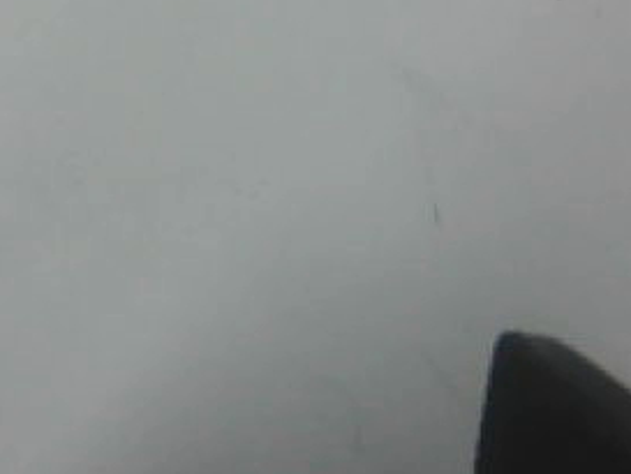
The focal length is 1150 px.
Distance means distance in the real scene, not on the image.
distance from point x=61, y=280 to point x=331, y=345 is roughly 0.071 meters
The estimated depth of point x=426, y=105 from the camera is 0.317 meters.
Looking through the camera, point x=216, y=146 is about 0.301 meters away.
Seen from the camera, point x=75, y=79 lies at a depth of 0.294 meters.
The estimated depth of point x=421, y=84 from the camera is 0.317 meters.
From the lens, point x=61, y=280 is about 0.287 meters away.
